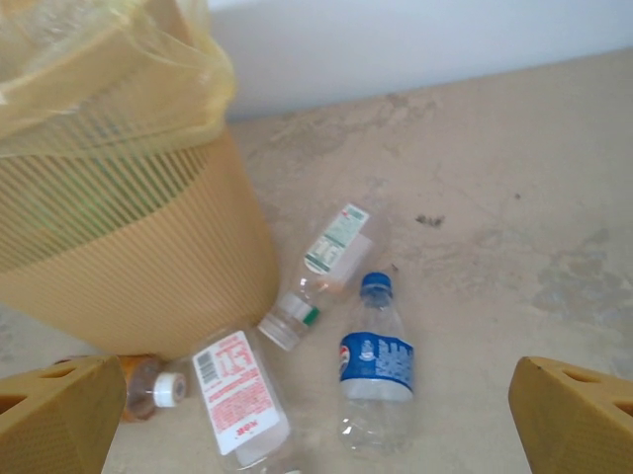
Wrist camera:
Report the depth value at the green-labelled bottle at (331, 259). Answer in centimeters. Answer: About 37.0 cm from the camera.
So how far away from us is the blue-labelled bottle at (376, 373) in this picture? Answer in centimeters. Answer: Close to 30.9 cm.
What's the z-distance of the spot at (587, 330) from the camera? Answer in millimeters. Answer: Maybe 333 mm.
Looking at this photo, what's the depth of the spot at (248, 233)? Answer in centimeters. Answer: The depth is 35.0 cm.
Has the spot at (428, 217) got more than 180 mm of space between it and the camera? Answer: yes
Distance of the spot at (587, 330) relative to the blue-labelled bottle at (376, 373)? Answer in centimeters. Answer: That's roughly 19.0 cm.
